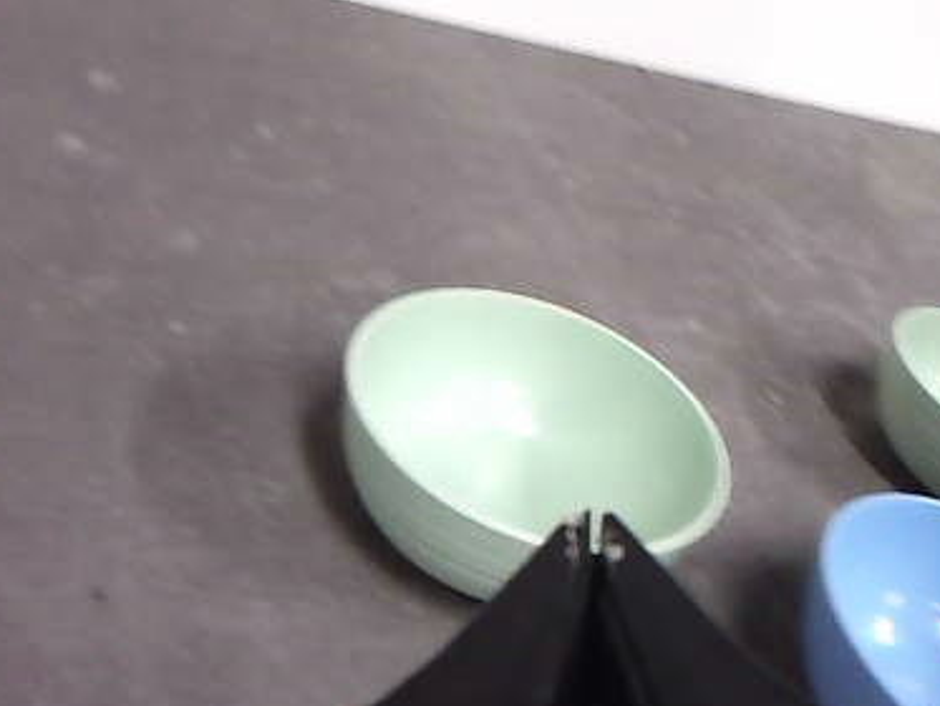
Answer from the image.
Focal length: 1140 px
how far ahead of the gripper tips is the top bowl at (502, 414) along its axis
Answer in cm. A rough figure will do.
Looks like 29 centimeters.
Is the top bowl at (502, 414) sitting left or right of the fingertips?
It's left for the top bowl at (502, 414).
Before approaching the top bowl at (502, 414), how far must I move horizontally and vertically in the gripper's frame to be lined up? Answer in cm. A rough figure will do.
Move the gripper 3 centimeters to the left and 12 centimeters down.
